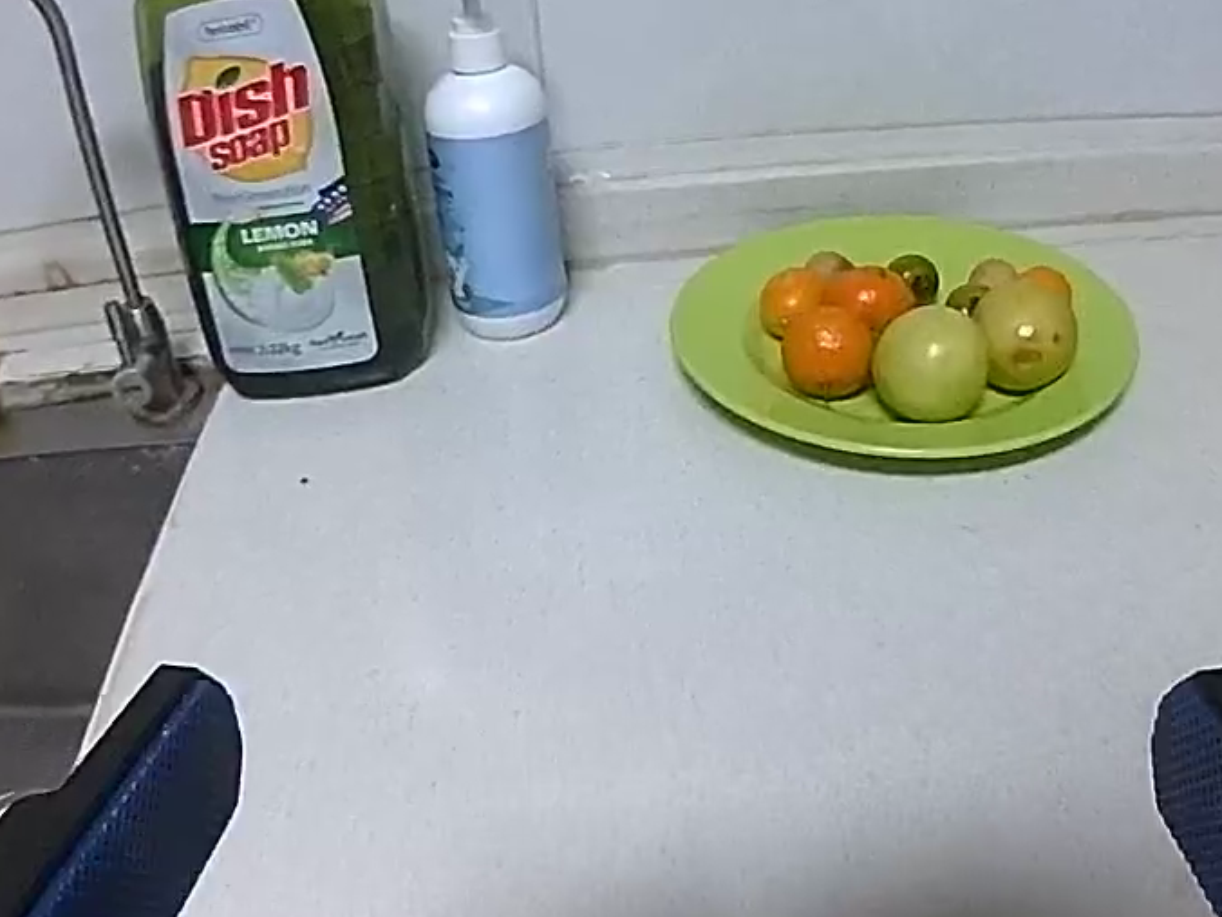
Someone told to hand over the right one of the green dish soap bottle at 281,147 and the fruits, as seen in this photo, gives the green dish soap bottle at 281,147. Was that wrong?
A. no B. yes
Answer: B. yes
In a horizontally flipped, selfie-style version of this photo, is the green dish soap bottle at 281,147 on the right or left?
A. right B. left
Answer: A. right
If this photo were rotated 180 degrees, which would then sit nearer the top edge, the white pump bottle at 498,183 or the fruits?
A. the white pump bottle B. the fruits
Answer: B. the fruits
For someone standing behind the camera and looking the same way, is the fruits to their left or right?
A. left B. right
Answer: B. right
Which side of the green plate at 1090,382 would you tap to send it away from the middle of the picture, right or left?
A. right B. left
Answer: B. left
